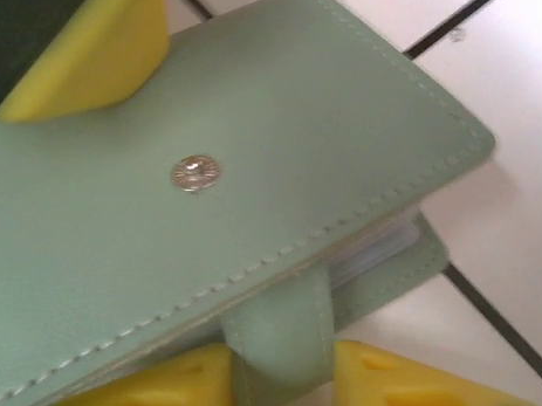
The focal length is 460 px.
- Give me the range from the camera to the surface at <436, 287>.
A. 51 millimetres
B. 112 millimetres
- B
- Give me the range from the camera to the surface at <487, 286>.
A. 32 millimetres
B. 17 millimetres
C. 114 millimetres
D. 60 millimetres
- C
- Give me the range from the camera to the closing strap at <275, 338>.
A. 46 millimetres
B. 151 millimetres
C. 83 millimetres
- C
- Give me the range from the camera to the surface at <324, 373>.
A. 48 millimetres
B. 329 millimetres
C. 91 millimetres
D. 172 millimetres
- C
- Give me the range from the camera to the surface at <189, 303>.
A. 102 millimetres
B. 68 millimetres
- B
